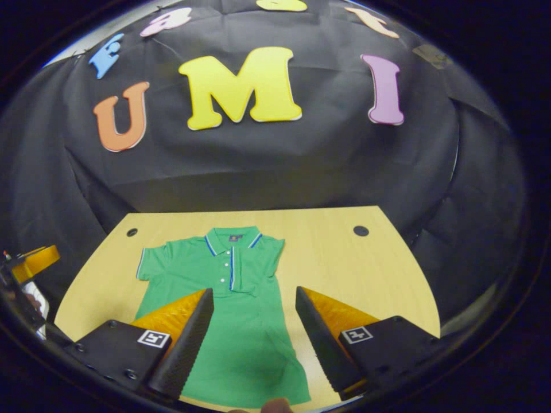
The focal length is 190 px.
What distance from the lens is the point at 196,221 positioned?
62.7 centimetres

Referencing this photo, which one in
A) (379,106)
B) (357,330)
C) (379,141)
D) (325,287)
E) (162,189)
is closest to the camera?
(357,330)

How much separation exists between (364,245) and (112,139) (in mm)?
982

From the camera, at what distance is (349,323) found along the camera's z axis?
8.1cm

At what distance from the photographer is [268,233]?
567 millimetres

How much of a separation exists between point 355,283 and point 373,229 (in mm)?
251

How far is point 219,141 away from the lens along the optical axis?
0.52 metres

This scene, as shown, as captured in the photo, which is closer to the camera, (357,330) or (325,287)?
(357,330)

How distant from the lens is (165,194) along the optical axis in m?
0.62

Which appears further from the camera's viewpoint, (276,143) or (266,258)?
(276,143)

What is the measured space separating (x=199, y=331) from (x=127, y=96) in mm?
763

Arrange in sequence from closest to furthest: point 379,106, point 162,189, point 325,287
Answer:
point 325,287 → point 379,106 → point 162,189

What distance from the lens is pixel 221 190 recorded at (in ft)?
2.04

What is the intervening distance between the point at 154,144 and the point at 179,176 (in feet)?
0.54

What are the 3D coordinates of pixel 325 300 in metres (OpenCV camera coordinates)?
(0.039, 0.077, 0.116)

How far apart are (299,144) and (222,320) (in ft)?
1.84

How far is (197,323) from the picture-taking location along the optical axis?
8.6 cm

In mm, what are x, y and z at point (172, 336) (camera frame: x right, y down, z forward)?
(-50, 78, 61)

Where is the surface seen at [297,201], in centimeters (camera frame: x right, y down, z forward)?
(7.8, -2.0, 66.2)

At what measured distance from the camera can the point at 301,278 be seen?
16.24 inches

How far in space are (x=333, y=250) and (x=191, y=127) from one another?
59.6cm

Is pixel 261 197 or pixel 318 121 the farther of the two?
pixel 261 197

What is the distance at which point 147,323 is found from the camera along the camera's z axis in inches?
2.62
